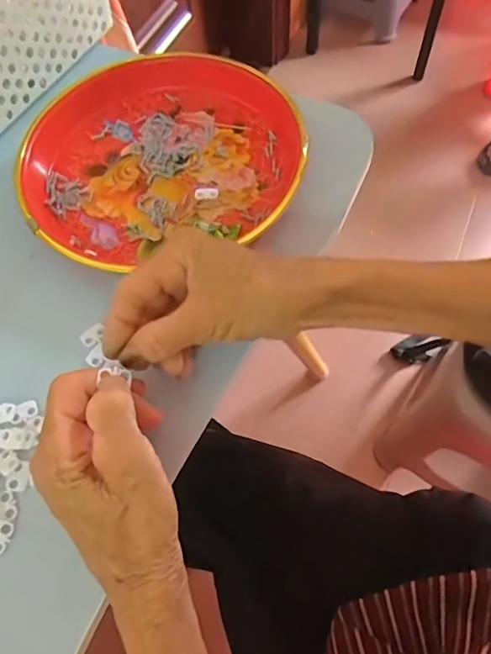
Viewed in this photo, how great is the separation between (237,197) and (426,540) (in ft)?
1.094

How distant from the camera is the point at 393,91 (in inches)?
59.31

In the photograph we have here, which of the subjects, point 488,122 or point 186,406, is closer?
point 186,406

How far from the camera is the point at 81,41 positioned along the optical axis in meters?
0.454

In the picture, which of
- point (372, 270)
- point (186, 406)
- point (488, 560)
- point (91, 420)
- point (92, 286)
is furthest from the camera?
point (488, 560)

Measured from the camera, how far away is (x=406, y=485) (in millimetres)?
956

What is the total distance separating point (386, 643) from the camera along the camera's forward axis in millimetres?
349

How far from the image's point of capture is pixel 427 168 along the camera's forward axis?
1.359m

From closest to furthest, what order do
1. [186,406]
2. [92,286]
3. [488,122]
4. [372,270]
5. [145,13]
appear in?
[372,270] < [186,406] < [92,286] < [145,13] < [488,122]

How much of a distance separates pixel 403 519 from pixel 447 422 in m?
0.343

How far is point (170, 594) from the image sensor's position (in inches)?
9.17

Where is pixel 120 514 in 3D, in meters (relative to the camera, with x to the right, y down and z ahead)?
(-0.057, 0.086, 0.228)

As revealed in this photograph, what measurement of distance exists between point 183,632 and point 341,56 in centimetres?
176.6

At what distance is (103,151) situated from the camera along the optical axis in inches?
16.30

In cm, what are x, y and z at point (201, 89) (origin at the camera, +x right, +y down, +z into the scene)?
(-3.9, -20.7, 43.1)

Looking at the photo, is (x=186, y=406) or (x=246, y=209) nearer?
(x=186, y=406)

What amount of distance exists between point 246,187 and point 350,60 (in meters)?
1.496

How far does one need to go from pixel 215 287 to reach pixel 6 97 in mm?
295

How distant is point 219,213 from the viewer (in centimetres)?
37.7

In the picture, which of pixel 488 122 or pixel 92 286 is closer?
pixel 92 286

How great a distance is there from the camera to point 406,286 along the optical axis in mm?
276

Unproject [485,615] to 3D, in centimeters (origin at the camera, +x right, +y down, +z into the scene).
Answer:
(16.3, 19.7, 33.7)

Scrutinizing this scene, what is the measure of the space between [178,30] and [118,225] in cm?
117.2
